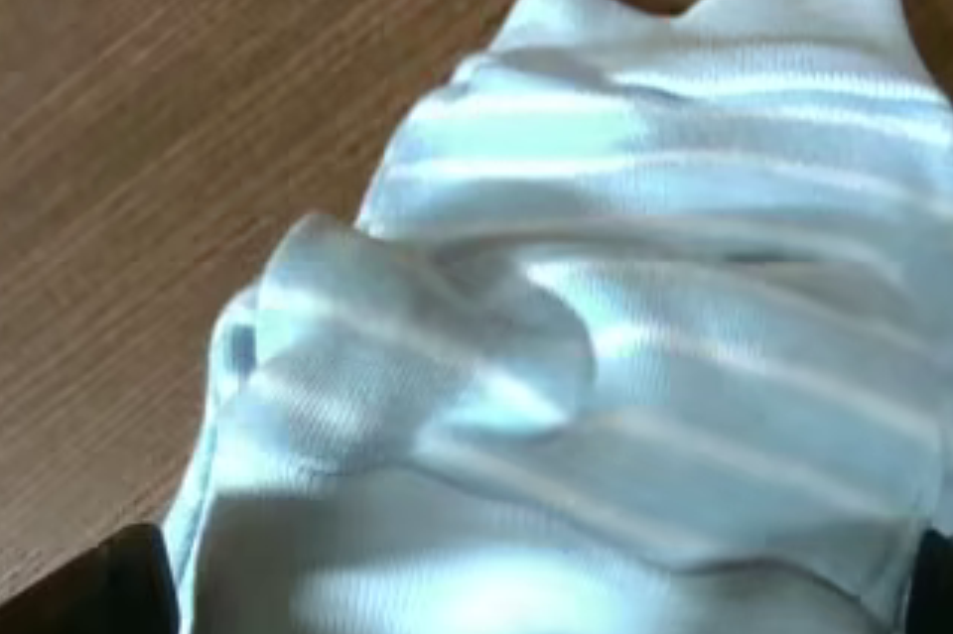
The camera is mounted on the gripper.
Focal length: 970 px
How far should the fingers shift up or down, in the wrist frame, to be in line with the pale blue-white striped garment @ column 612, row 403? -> That's 0.011 metres up, gripper frame.
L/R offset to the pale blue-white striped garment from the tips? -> Something like 0.005 metres to the right.
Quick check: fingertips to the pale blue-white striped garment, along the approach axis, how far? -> 0.014 metres or so.
